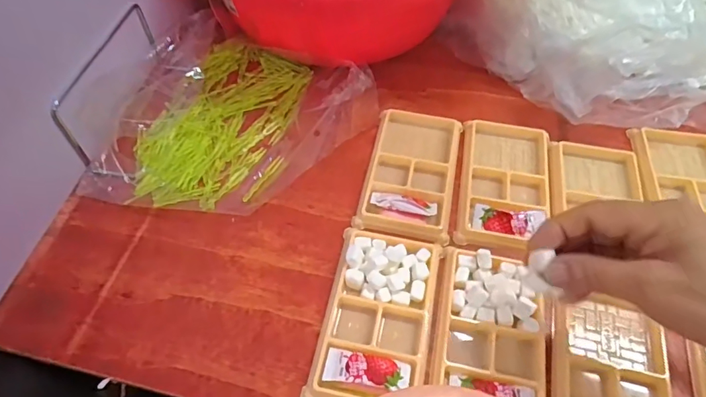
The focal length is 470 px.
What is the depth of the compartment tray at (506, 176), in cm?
41.8
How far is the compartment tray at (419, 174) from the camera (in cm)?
42.6
